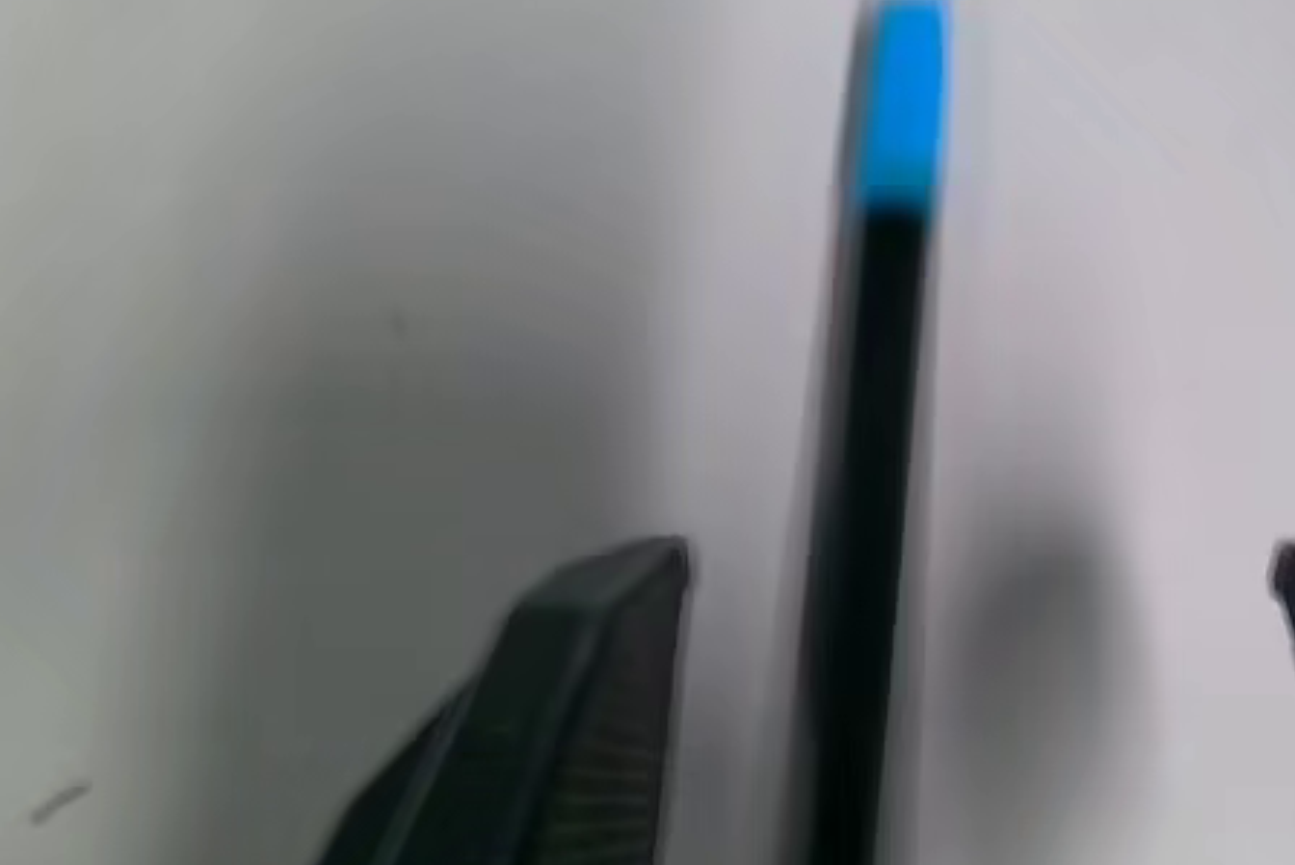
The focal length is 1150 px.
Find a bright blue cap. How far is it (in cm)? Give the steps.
Location: (903, 91)
Edges: (866, 92), (946, 100)
Size in the image = √((946 - 866)² + (100 - 92)²) = 80 px
Physical size ≈ 1.1 cm
Depth = focal length × physical size / size in the image = 1150 × 1.1 / 80 = 15.8 cm
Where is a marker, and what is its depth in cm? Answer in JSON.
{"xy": [862, 539], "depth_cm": 13.2}
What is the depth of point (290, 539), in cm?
12.8
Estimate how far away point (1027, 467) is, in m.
0.14
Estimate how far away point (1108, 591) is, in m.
0.13
